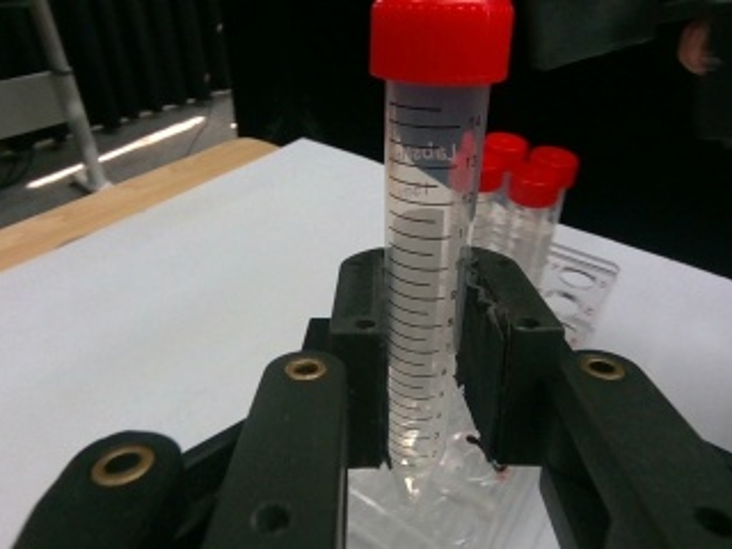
In this photo, of the surface at [234, 387] and the surface at [218, 449], the more distant one is the surface at [234, 387].
Measured from the camera, the surface at [605, 392] is 0.066 metres away.
Measured from the camera, the surface at [641, 323] is 0.318 metres away.
The segment joining the surface at [605, 392] and the red cap seen at [442, 42] has a length of 0.050 metres.
The range from the camera to the red cap seen at [442, 42] is 0.061 metres.
In camera coordinates, the surface at [460, 213] has a depth of 0.073 metres.
The surface at [227, 186] sits 0.456 metres from the camera.
